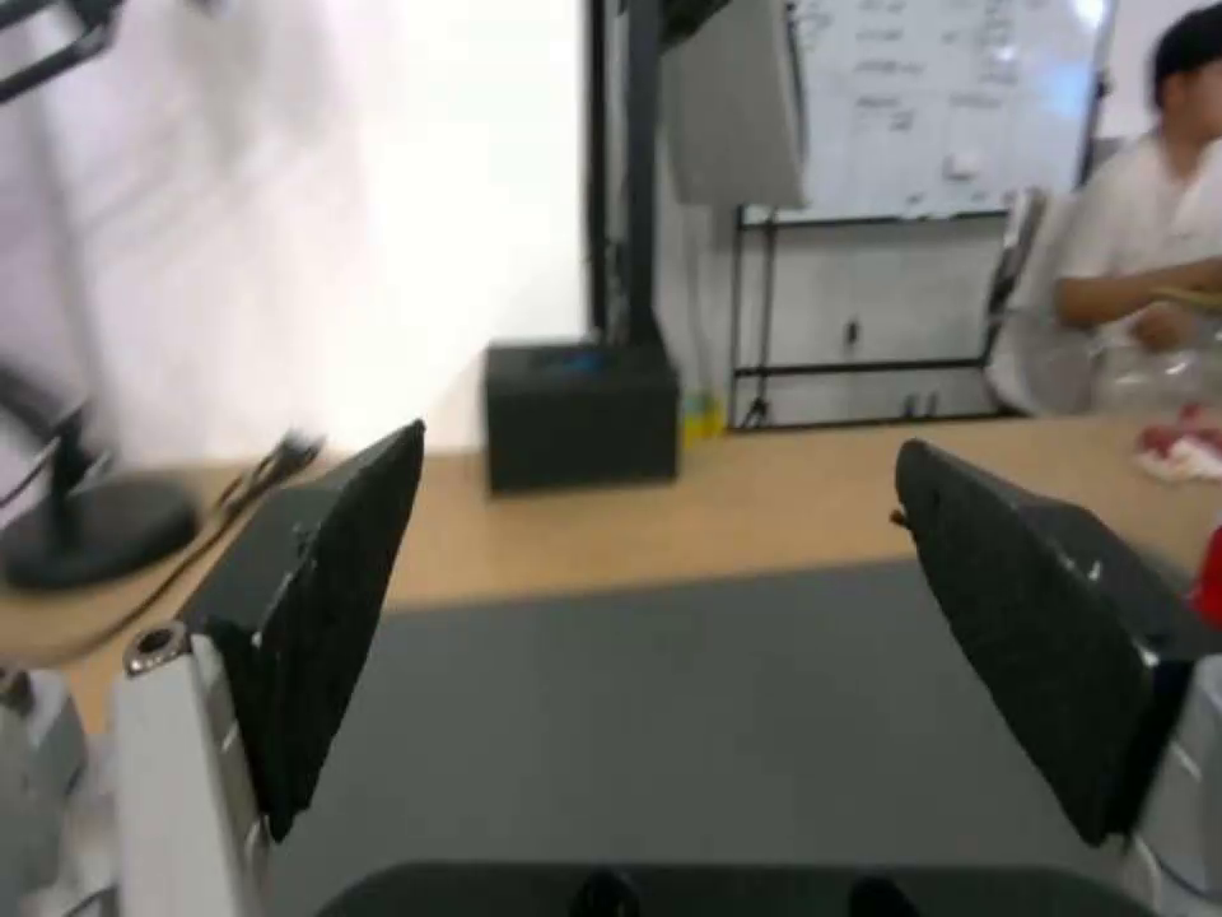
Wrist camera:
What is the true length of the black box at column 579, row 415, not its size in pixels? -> close to 0.193 m
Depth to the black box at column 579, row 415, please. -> It's 0.626 m away.
